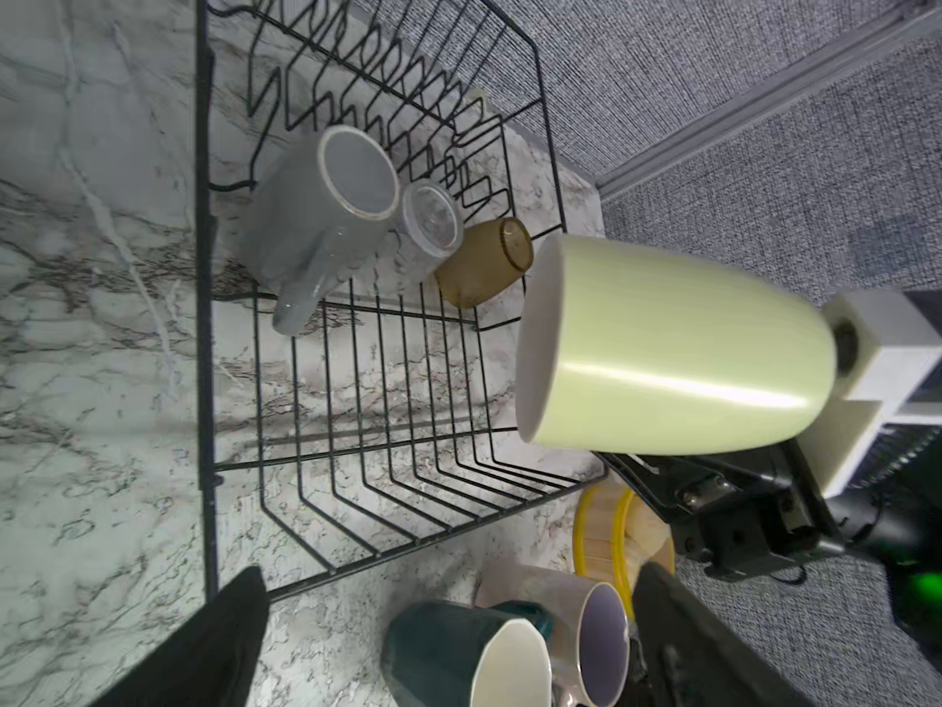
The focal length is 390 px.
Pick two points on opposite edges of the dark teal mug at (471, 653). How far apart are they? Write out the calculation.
True size: about 12.3 cm
Opposite edges: (382, 653), (547, 653)
Apparent size = 547 - 382 = 165 px
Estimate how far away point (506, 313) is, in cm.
50.2
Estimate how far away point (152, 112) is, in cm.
27.1
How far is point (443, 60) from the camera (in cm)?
49.9
